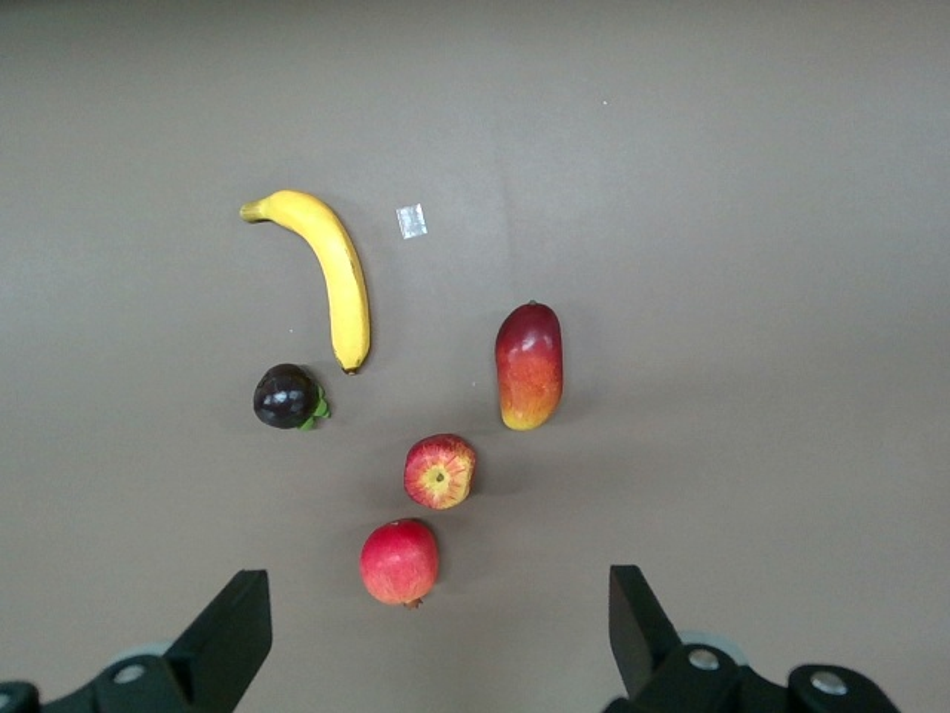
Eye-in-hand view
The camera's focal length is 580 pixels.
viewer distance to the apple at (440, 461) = 53.6 cm.
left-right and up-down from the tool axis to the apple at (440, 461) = 2.7 cm to the left and 6.2 cm down.
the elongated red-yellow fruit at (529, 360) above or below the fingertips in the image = Above.
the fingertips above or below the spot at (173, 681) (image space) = Above.
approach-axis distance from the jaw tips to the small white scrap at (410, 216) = 40.9 cm.
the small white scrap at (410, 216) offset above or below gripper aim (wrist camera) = 16.9 cm up.
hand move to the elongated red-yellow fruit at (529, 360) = 5.4 cm to the right, 3.4 cm up and 35.6 cm forward.
